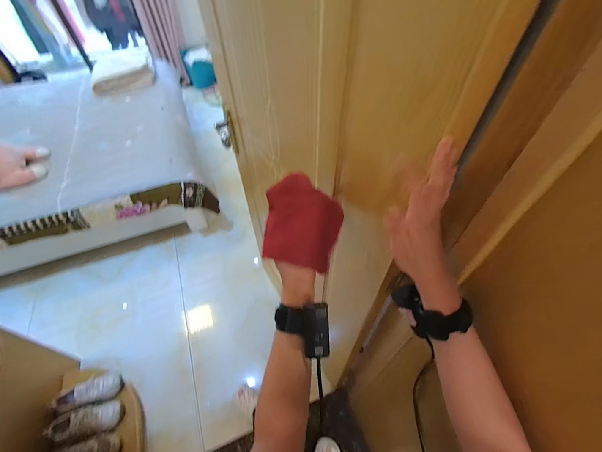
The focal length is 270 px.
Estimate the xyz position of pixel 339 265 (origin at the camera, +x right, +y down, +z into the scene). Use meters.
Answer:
(0.185, 0.191, 1.310)

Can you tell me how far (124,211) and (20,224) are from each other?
1.314 ft

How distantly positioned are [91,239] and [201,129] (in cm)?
135.1

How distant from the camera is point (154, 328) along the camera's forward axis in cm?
149.6

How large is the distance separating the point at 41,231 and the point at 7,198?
0.189 m

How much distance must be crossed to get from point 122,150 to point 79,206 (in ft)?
1.542

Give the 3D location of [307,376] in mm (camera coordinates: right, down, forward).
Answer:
(10, 205, 373)

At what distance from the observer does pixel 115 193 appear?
142.5cm

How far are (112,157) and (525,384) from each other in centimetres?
193.6

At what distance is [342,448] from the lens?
1.049 m

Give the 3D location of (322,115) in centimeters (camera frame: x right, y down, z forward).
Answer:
(3.2, -16.8, 41.5)

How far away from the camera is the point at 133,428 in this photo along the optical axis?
3.358 ft

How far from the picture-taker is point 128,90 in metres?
2.055

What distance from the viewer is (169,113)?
1790 mm

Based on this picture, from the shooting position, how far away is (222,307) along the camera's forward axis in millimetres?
1466

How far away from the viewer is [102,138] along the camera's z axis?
1.664 meters

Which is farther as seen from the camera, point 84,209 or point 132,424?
point 84,209

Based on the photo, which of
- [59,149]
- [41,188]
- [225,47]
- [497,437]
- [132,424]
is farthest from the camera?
[59,149]

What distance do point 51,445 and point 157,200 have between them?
103.2cm

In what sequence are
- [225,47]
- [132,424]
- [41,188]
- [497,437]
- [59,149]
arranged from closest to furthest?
[497,437]
[225,47]
[132,424]
[41,188]
[59,149]

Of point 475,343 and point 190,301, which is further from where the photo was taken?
point 190,301

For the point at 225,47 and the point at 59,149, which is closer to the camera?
the point at 225,47

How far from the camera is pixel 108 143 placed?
1639mm
